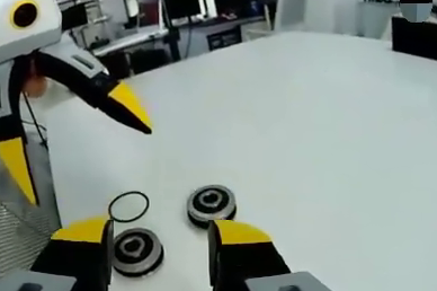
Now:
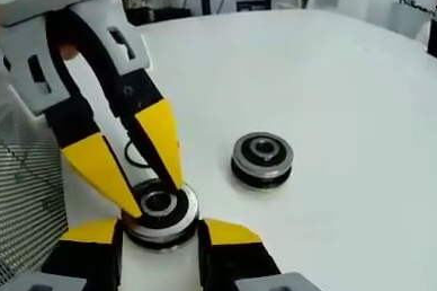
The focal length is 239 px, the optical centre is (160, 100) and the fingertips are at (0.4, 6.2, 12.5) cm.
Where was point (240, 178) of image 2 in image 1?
[195, 223]
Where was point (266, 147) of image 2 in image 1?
[212, 198]
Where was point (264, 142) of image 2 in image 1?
[210, 194]
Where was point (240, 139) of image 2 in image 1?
[195, 192]
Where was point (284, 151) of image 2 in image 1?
[227, 199]
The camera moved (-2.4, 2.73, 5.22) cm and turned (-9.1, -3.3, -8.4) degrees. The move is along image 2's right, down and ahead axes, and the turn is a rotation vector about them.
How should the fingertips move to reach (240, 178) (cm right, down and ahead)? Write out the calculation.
Match in image 1: (195, 223)
Lens distortion: too large to triangulate
Depth by eye ≈ 14.0 cm
Right of the camera ≈ 5.0 cm
Down from the camera ≈ 5.0 cm
Offset = (right, down, depth) − fingertips = (5.0, 5.0, 14.0) − (0.4, 6.2, 12.5) = (4.6, -1.2, 1.5) cm
Between the fingers? maybe
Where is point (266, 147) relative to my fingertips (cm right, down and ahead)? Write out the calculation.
Match in image 1: (212, 198)
Lens distortion: too large to triangulate
Depth by eye ≈ 14.5 cm
Right of the camera ≈ 7.0 cm
Down from the camera ≈ 3.1 cm
Offset = (right, down, depth) − fingertips = (7.0, 3.1, 14.5) − (0.4, 6.2, 12.5) = (6.6, -3.1, 2.0) cm
Between the fingers? no
